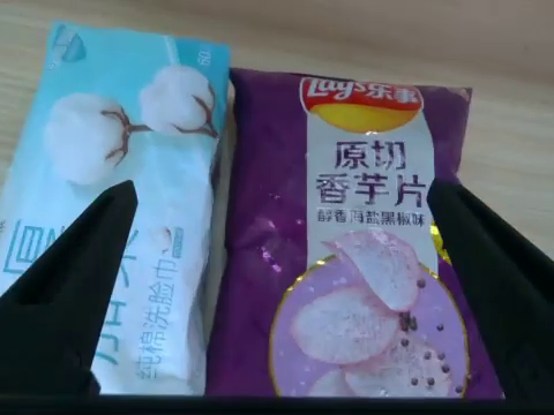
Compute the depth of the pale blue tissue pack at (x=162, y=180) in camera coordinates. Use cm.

18.3

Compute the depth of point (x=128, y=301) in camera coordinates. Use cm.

15.9

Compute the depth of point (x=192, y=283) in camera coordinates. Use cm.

17.2

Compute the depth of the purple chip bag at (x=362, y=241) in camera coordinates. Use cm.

19.0

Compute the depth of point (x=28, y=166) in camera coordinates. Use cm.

17.9

